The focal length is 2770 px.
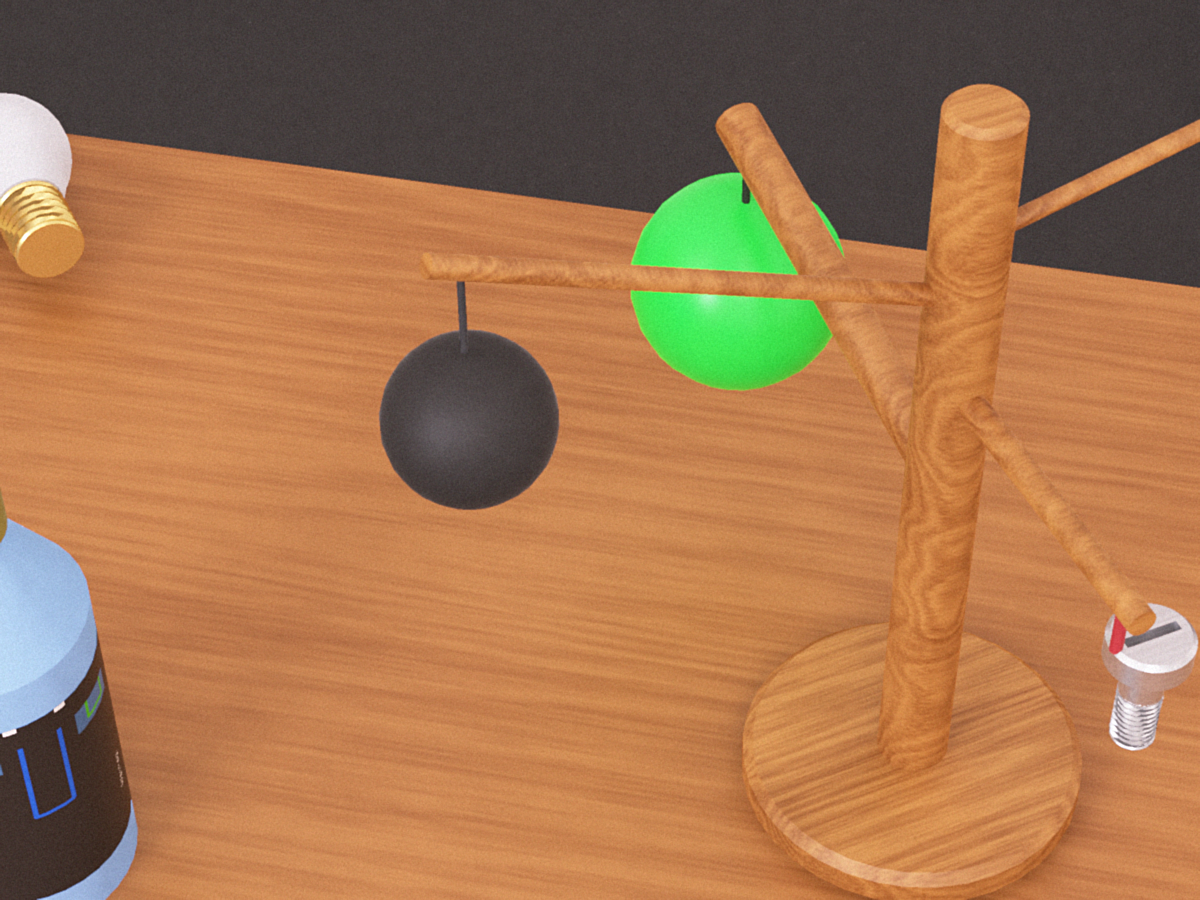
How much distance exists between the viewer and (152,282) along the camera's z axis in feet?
3.29

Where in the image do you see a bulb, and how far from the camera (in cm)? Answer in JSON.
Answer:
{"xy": [36, 189], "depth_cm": 98.5}

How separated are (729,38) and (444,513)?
4.448ft

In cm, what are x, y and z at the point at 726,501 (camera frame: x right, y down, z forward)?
(4.2, 1.7, 92.3)

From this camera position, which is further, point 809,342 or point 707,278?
point 809,342

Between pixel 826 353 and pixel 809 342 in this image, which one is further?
pixel 826 353

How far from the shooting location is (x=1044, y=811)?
81.4 centimetres

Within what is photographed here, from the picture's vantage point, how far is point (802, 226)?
78.8cm

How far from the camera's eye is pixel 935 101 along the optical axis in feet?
7.09

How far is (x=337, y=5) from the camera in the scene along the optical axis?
225.6 cm

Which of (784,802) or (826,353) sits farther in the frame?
(826,353)

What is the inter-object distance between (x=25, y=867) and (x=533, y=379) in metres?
0.24

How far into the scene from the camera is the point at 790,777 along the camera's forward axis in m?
0.82

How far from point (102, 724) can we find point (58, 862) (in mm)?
44

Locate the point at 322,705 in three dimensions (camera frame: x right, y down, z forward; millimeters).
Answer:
(-86, 80, 863)

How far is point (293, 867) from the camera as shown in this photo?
819 millimetres

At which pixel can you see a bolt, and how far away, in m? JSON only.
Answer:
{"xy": [1147, 674], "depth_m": 0.679}

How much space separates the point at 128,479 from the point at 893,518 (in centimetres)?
25.7

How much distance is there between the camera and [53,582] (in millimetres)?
742
